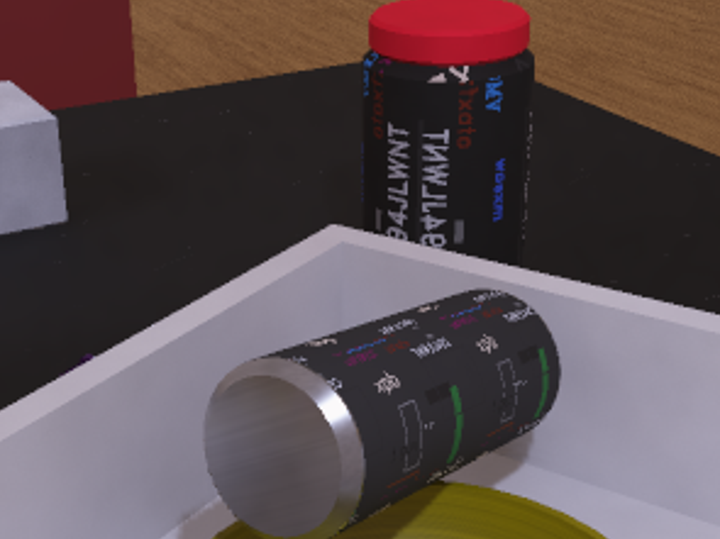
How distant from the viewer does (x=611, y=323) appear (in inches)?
18.45

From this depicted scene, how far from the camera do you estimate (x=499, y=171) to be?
0.59 m

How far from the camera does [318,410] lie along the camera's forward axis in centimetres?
34.9

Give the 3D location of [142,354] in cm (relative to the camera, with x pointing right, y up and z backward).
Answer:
(-7.1, -2.8, -43.3)

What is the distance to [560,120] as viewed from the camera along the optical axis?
0.91m

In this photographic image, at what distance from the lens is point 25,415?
0.40 m

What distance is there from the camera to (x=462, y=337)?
41.3cm

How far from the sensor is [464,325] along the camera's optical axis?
1.381 feet

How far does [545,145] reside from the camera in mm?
860

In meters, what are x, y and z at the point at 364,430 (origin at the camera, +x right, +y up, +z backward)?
(0.001, -0.042, -0.352)
